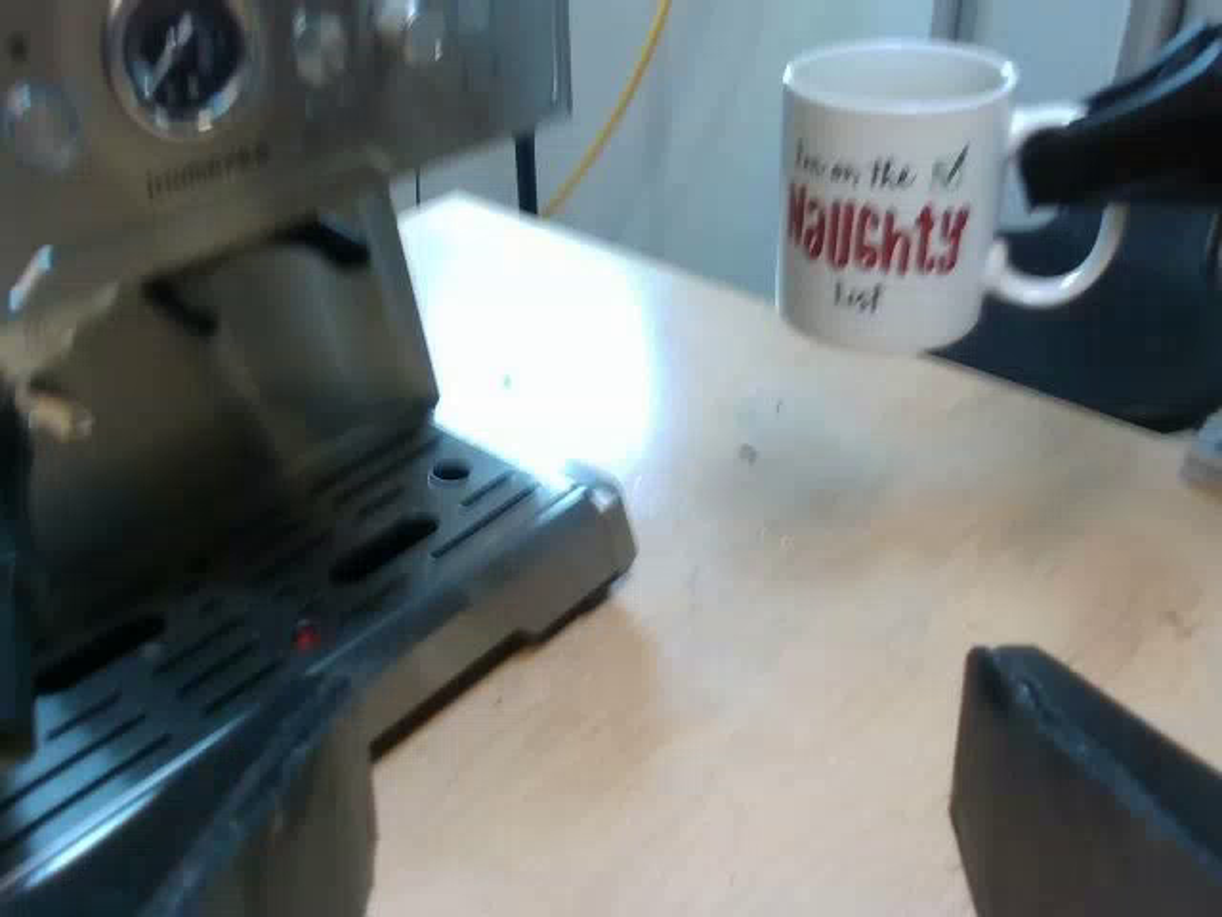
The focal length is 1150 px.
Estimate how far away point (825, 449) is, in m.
0.652
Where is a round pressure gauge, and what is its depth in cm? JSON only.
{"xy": [182, 60], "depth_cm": 30.9}
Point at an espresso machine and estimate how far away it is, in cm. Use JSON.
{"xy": [228, 287], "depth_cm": 46.7}
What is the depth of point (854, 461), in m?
0.641
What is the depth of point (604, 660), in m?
0.514
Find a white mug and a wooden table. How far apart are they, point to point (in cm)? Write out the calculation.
White mug: at (896, 193), depth ≈ 39.1 cm
Wooden table: at (802, 629), depth ≈ 53.1 cm
Gap in the image plane ≈ 16.4 cm
Depth gap = 53.1 - 39.1 = 14.0 cm
Straight-line distance = sqrt(gap in the image plane^2 + depth gap^2) = sqrt(16.4^2 + 14.0^2) = 21.6 cm
